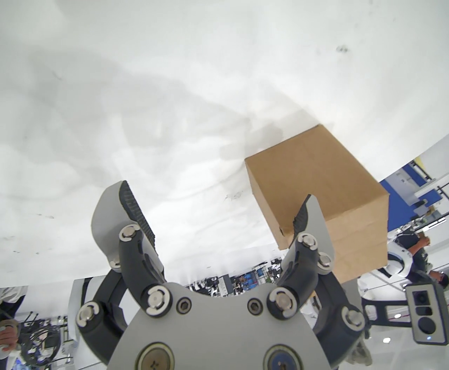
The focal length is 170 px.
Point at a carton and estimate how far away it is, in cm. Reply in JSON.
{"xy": [315, 179], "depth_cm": 13.3}
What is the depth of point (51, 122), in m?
0.09
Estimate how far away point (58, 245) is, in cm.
18.4
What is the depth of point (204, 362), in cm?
4.6
